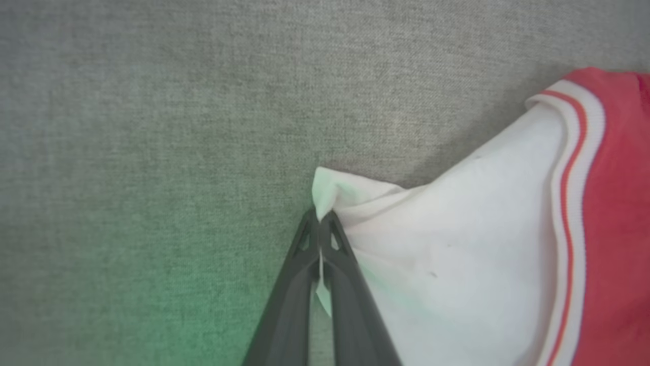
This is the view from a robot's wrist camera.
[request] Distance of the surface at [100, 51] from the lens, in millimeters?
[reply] 84 millimeters
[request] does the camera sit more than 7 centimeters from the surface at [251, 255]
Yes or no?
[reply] yes
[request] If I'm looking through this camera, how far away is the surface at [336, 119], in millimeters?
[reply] 96 millimeters
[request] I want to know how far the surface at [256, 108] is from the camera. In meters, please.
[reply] 0.091 meters
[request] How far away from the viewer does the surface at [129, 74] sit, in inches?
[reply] 3.4 inches
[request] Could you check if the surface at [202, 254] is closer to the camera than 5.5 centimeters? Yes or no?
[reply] no
